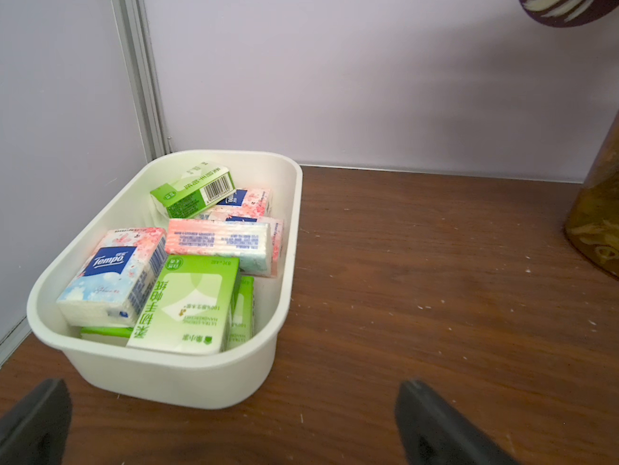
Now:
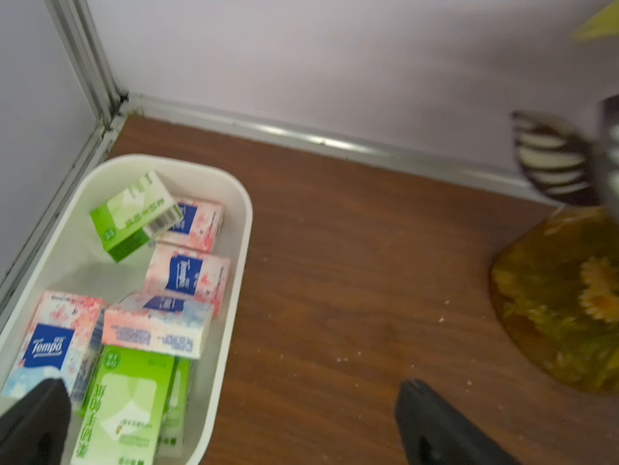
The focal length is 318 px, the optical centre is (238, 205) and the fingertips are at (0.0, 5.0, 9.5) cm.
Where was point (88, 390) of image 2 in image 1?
[148, 293]
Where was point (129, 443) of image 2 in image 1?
[194, 322]
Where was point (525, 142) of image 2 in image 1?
out of view
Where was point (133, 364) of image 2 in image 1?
[197, 265]
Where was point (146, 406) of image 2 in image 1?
[211, 293]
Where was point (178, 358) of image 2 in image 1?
[243, 261]
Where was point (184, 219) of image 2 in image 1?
[236, 196]
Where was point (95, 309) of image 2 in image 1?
[157, 234]
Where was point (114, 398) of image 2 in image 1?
[176, 289]
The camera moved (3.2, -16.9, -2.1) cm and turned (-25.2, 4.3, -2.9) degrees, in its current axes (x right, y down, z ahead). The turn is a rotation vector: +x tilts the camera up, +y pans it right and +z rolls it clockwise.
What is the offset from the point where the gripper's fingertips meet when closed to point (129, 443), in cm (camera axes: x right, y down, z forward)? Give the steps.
Match in image 1: (194, 322)
Lens distortion: small
With the camera's turn undone = (194, 322) rotated by (25.2, -4.3, 2.9) degrees = (170, 175)
Disparity in y = 175 - 443 = -268 px
Pixels from centre = 175 - 205 = -30 px
Depth = (focal length * move down - pixels from centre * move ahead) / disparity = (318 * (-16.9) - (-30) * (-2.1)) / (-268) = (-5374.2 - 63) / (-268) = -5437.2 / (-268) = 20.3 cm
Right of the camera ≈ -7.0 cm
Down from the camera ≈ 14.2 cm
From the fingertips = (right, down, depth) - fingertips = (-7.0, 14.2, 20.3) - (0.0, 5.0, 9.5) = (-7.0, 9.2, 10.8) cm
Would closing now pinch that exact spot? no
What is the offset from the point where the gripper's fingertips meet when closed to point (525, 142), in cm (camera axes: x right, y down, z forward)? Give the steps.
Match in image 1: out of view, so can't triangulate
Depth ≈ 17.0 cm
Right of the camera ≈ 15.3 cm
Down from the camera ≈ -3.2 cm
From the fingertips = (right, down, depth) - fingertips = (15.3, -3.2, 17.0) - (0.0, 5.0, 9.5) = (15.3, -8.2, 7.5) cm
Would closing now pinch that exact spot? no
